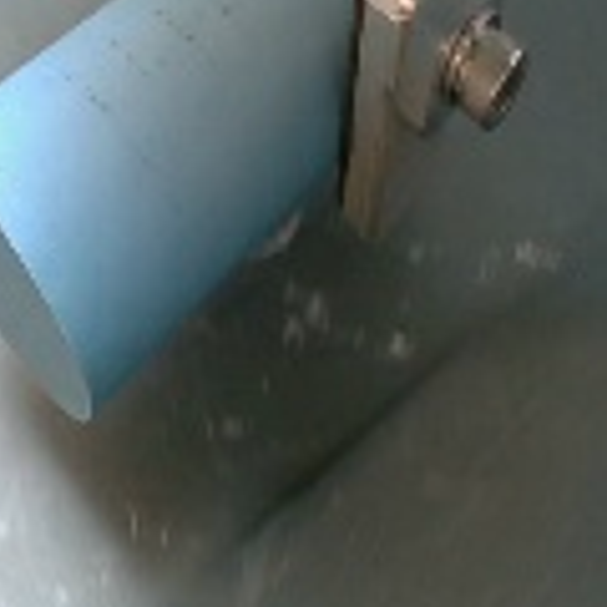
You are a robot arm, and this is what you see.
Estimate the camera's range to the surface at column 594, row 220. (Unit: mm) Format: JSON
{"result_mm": 174}
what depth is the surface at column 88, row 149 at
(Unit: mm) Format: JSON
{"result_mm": 107}
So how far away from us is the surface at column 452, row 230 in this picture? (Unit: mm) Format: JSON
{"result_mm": 169}
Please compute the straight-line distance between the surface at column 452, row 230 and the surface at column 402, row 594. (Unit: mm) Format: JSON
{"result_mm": 80}
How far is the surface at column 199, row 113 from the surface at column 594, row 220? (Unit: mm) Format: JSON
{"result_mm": 98}
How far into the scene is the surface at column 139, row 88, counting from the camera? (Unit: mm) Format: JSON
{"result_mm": 112}
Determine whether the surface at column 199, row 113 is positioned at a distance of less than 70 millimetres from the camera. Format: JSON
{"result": false}
